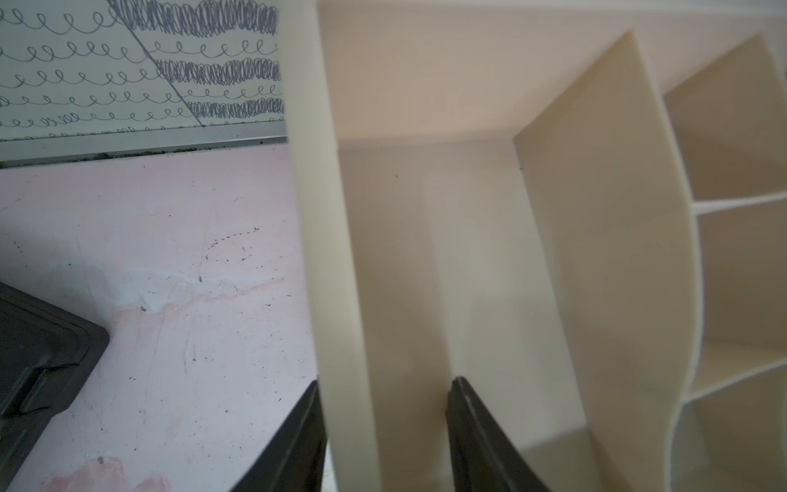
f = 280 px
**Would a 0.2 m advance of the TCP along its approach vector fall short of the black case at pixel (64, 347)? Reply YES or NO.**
NO.

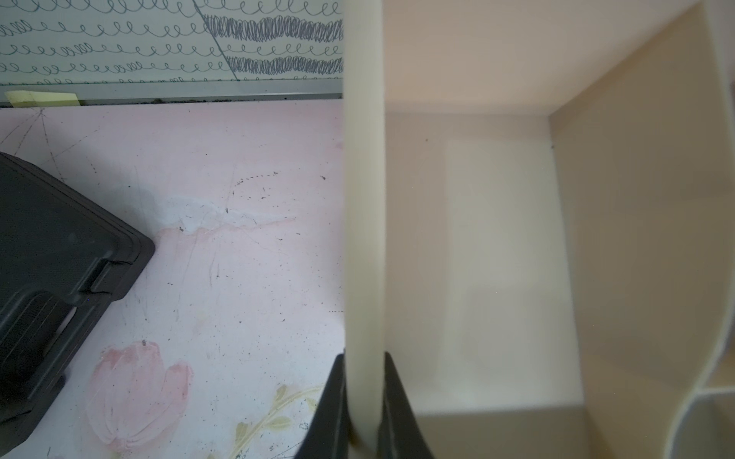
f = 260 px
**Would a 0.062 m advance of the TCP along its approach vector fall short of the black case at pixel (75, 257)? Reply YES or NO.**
YES.

